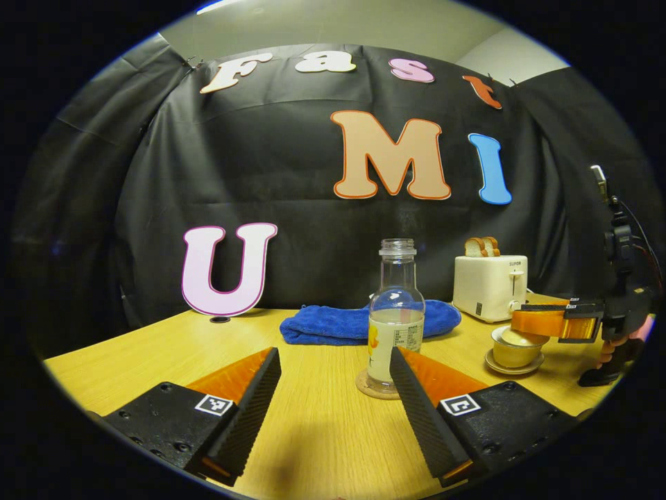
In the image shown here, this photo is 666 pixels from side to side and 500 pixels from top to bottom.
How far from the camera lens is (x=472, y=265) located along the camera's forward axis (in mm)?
460

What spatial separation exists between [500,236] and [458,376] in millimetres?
657

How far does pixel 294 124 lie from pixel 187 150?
40.3cm

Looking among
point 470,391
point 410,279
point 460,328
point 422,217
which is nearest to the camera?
point 470,391

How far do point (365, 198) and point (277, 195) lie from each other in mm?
244

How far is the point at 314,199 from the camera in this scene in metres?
0.59

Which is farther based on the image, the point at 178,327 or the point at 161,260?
the point at 161,260

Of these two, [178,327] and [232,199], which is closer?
[178,327]

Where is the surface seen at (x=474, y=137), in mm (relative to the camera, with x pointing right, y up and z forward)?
(473, 434, 550)

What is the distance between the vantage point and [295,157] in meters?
0.60

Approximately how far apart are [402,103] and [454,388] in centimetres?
83.6

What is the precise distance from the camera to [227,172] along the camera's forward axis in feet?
1.99

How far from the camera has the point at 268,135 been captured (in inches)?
23.66

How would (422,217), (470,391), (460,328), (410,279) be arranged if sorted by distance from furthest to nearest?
1. (422,217)
2. (460,328)
3. (410,279)
4. (470,391)

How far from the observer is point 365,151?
57.0 centimetres

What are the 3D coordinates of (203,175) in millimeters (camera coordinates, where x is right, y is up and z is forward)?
(-429, 280, 609)

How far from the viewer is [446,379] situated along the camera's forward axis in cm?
8.7

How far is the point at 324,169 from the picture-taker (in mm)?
590

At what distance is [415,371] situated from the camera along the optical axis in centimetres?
10.3

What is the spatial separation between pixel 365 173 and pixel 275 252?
0.35m

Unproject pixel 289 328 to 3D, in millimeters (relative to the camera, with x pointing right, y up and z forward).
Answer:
(-82, -167, 387)

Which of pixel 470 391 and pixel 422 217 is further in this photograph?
pixel 422 217

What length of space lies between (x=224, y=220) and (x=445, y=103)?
891 mm
